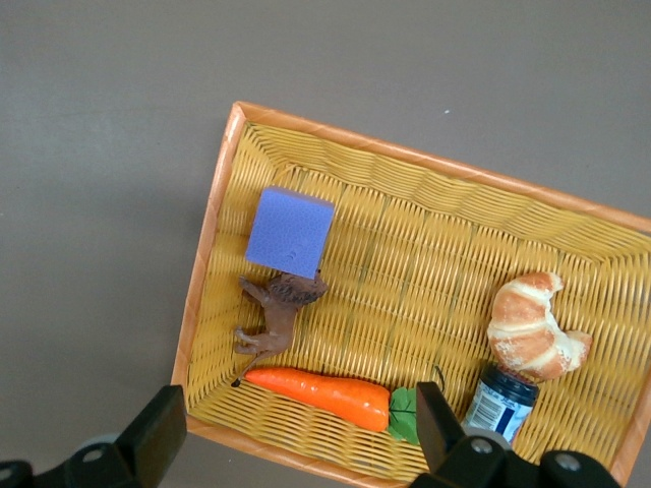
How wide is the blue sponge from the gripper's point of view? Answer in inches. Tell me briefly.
Roughly 2.3 in.

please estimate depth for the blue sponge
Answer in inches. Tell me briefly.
Roughly 12.3 in from the viewpoint.

